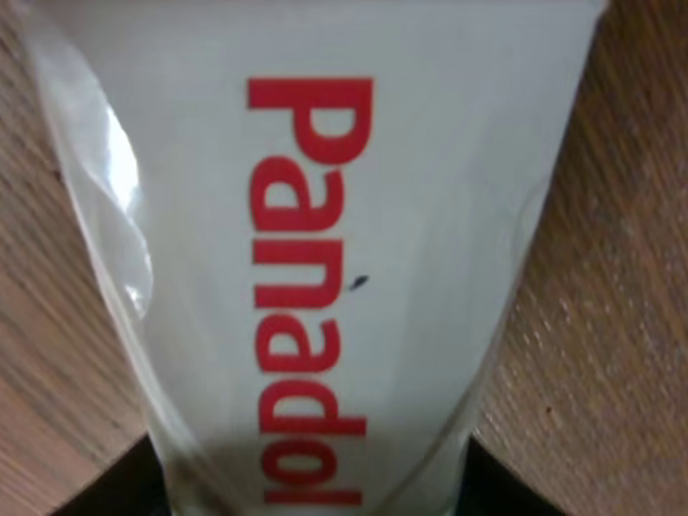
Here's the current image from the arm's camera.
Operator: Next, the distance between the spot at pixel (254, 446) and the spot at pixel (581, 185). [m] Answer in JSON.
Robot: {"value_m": 0.070}
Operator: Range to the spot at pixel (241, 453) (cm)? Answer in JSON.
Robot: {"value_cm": 6.1}
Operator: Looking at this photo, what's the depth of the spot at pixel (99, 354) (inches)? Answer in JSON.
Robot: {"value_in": 3.5}
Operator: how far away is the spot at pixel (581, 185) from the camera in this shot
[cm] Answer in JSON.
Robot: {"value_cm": 8.4}
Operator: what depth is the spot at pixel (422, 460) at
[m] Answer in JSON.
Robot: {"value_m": 0.063}
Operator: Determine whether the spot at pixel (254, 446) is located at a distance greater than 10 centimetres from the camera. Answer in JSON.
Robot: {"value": false}
